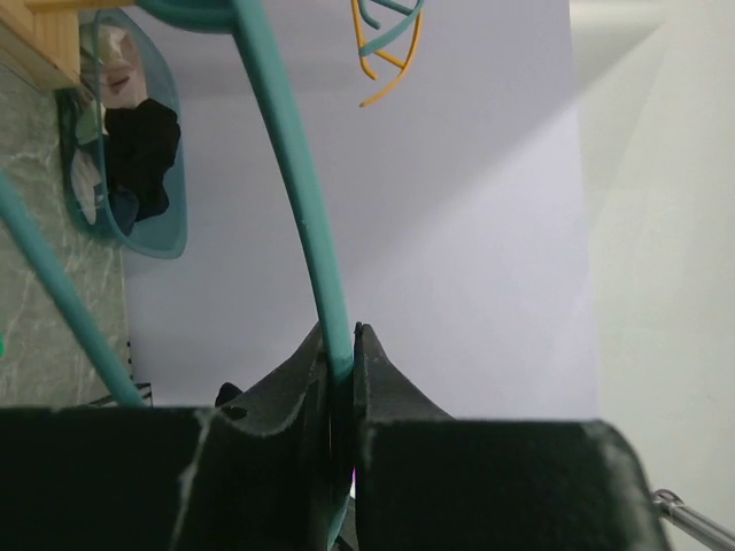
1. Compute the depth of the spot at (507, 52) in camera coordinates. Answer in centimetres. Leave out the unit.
87.7
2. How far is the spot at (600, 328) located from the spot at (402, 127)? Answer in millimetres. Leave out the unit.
599
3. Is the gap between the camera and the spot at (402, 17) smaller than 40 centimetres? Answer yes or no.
no
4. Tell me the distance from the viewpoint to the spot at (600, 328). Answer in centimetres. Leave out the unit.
96.5
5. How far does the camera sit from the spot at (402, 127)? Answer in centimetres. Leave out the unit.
86.1
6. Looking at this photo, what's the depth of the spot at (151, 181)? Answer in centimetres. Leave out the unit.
68.2
